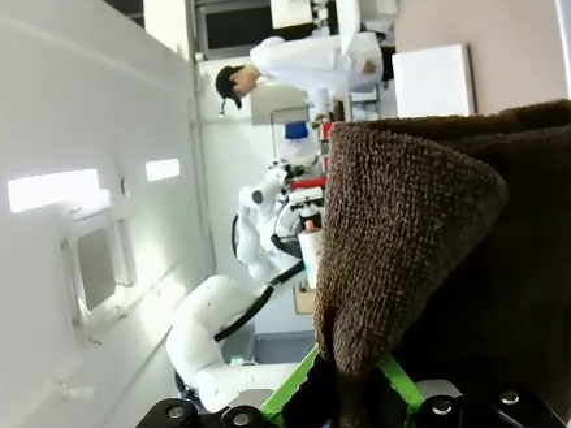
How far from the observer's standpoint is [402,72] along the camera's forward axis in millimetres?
648

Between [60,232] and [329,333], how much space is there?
2.752 metres

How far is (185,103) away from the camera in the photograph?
17.035ft

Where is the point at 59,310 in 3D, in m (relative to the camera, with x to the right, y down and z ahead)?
(-1.274, 0.546, 2.438)

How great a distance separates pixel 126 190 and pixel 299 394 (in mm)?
3655

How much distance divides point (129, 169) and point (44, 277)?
1.471 m

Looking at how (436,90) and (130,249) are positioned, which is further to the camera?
(130,249)

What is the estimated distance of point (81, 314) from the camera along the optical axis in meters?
2.670

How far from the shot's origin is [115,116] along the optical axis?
11.130 ft

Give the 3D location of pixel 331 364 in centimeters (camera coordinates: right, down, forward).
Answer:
(1.3, 4.0, 12.3)

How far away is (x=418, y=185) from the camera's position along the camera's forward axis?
100mm

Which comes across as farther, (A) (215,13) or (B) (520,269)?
(A) (215,13)

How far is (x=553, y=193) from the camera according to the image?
0.343 ft

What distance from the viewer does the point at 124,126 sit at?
354.6 cm

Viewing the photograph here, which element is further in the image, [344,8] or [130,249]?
[130,249]

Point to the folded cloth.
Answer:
(468, 269)

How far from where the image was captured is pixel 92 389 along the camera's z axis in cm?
249.6

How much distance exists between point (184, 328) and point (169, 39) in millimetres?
4417
